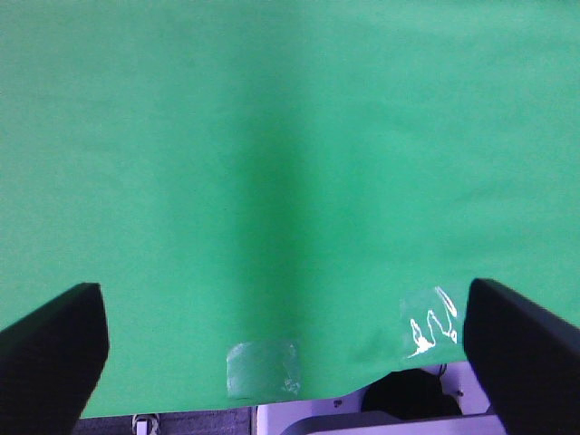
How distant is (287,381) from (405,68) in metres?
0.279

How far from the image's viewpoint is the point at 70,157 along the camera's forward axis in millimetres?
346

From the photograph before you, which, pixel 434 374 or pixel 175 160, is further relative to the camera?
pixel 434 374

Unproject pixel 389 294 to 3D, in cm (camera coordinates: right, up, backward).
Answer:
(8.6, -8.2, -38.0)

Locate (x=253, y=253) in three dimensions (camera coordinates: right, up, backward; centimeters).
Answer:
(-2.9, -4.5, -36.5)

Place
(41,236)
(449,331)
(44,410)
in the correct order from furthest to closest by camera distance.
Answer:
(449,331), (41,236), (44,410)

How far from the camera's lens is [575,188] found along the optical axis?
402mm

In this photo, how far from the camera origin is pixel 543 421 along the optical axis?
90 millimetres

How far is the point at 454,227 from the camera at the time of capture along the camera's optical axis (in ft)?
1.273

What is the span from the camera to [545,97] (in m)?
0.398

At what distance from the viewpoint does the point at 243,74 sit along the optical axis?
36.3 centimetres

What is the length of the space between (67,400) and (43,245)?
27.9cm

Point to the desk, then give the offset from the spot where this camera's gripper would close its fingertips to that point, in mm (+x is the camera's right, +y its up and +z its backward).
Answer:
(273, 163), offset (-12, 60, -246)

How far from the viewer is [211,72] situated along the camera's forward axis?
0.359 metres

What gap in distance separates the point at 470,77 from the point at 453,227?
0.131 metres

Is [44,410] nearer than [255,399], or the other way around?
[44,410]

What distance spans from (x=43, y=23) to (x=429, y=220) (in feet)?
1.130

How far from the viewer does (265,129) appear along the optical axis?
0.366 m
